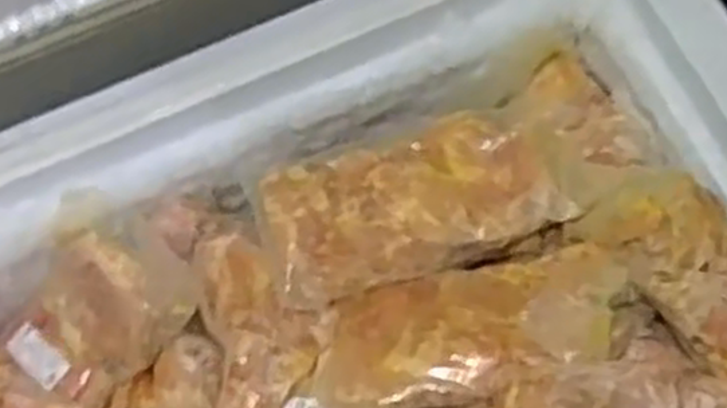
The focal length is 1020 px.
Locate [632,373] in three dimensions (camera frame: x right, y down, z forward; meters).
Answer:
(0.196, 0.124, 0.725)

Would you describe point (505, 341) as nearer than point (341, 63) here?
Yes

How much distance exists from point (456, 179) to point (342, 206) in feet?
0.34

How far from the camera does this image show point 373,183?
863 mm

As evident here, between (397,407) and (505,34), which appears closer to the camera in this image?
(397,407)

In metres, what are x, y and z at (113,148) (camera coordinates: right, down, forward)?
(-0.218, -0.048, 0.916)

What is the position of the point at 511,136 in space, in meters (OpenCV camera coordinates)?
(0.128, -0.058, 0.872)

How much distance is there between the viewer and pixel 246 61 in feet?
2.99

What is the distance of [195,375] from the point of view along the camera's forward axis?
0.92 m

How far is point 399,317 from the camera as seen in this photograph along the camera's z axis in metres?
0.83

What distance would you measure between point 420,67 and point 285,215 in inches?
7.61

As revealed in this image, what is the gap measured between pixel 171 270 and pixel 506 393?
1.145ft

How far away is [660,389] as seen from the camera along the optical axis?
0.72 m

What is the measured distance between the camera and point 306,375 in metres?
0.87

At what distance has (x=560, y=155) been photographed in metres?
0.87

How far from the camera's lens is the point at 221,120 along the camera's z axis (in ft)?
3.03

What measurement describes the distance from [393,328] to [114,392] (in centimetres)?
29.2

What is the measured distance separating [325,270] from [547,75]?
0.30m

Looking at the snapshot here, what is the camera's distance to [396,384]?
2.569 feet

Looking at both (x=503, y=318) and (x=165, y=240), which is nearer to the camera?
(x=503, y=318)

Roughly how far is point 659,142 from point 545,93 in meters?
0.12
